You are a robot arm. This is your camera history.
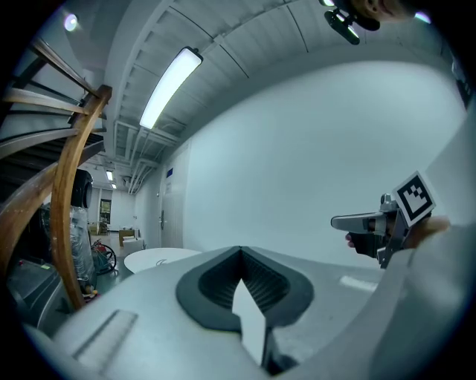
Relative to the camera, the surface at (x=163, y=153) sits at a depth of 2.084 m.
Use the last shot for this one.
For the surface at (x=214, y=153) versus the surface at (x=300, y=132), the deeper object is the surface at (x=214, y=153).
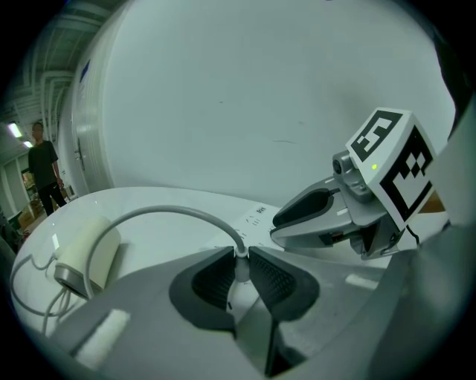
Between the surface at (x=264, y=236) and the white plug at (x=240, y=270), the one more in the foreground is the white plug at (x=240, y=270).
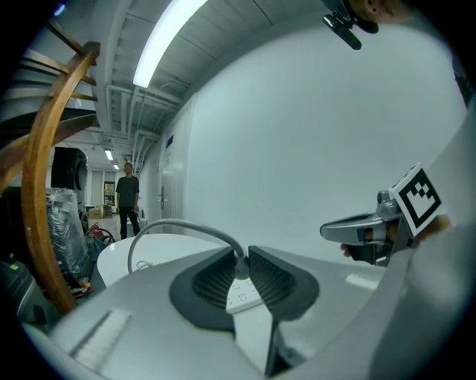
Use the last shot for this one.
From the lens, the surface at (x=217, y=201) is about 0.637 m away.
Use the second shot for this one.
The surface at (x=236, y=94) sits 0.218 m from the camera.
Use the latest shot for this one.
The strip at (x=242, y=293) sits 0.241 m from the camera.
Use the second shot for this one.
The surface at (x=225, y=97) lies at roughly 0.224 m from the camera.
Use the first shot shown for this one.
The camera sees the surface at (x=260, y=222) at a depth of 0.651 m.
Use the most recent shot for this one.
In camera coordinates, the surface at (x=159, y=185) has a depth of 1.458 m.
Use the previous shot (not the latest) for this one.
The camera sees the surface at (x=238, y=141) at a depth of 0.266 m.
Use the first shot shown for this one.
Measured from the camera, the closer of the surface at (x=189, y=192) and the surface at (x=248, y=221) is the surface at (x=248, y=221).
